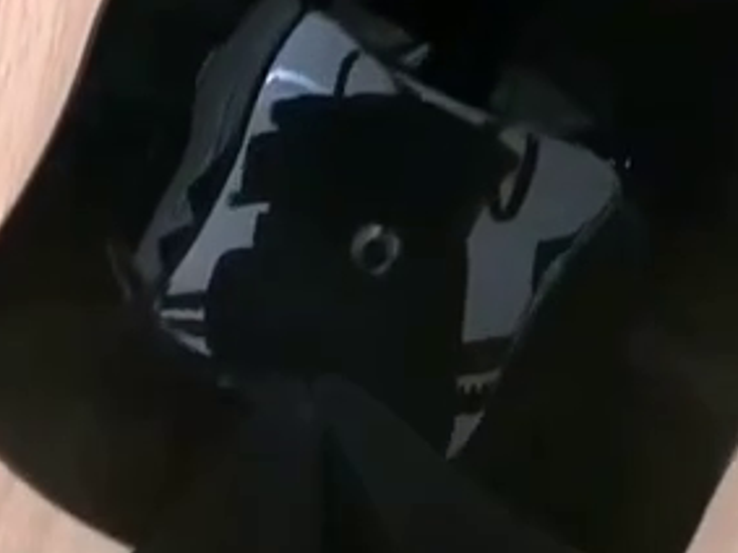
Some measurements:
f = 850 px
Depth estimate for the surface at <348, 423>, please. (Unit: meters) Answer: 0.090
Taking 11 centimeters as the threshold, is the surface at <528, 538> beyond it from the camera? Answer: No.
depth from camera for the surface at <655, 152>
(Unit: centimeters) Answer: 12.2
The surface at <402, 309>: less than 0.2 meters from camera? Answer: Yes.
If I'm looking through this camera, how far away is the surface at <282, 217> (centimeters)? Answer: 12.7
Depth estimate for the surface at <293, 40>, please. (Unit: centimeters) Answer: 11.9
